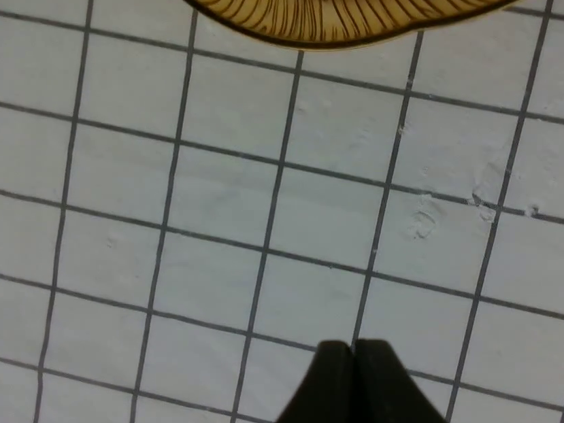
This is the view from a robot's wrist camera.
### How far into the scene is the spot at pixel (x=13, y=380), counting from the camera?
around 312 mm

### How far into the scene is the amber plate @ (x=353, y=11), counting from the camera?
around 243 mm

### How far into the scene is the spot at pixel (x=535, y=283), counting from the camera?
around 260 mm

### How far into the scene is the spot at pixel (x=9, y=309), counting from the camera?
around 308 mm

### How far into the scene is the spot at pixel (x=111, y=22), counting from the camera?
around 283 mm

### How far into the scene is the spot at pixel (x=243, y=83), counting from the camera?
around 275 mm

